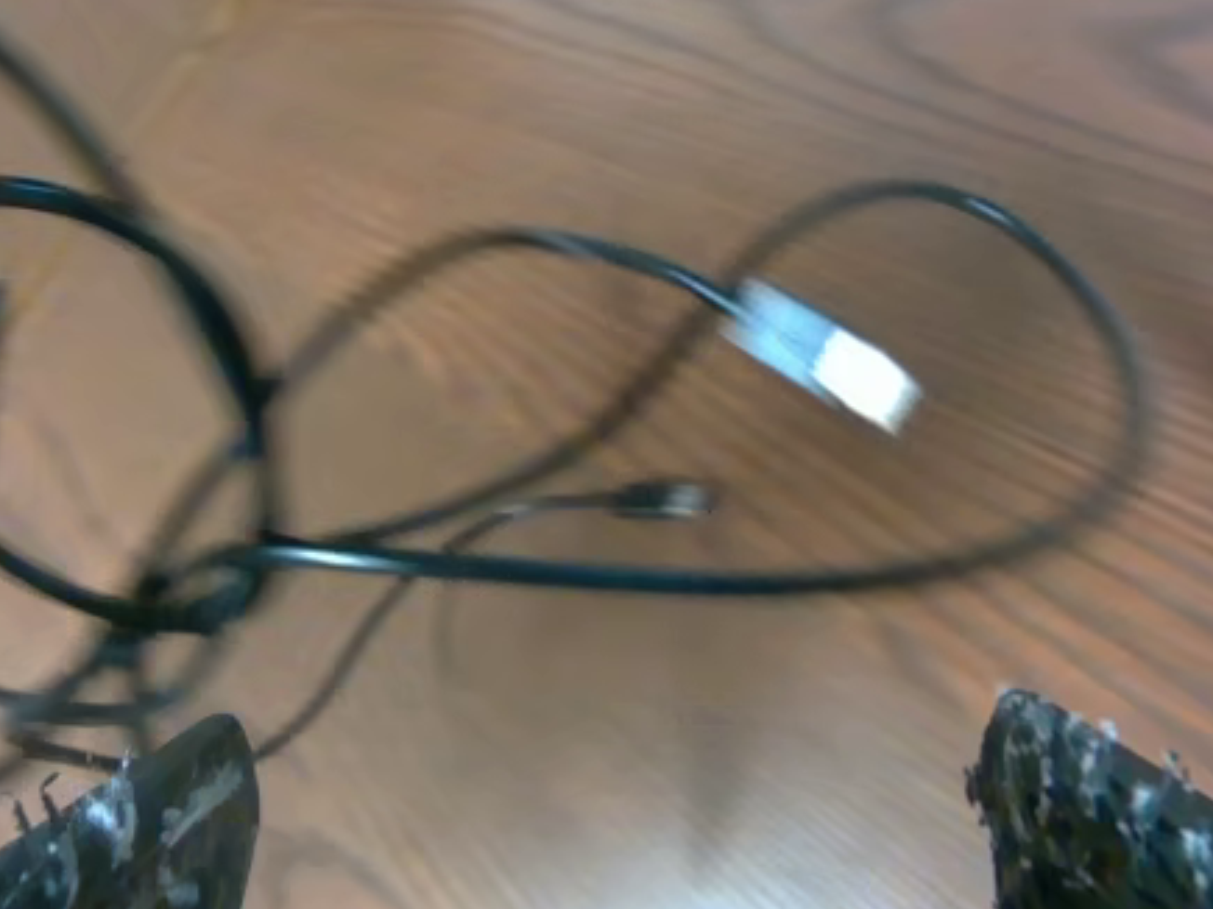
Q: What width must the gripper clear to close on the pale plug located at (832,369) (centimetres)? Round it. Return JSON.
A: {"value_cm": 3}
